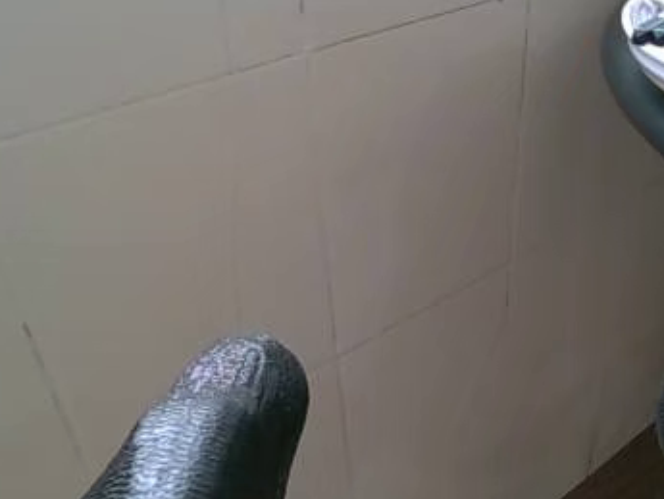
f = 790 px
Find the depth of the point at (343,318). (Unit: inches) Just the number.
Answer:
21.6
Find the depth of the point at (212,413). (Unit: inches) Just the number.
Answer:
3.1
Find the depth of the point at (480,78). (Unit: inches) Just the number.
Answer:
20.7
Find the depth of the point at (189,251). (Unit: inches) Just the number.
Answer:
17.7
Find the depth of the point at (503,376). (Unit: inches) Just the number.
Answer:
28.5
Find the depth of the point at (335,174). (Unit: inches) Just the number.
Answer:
19.2
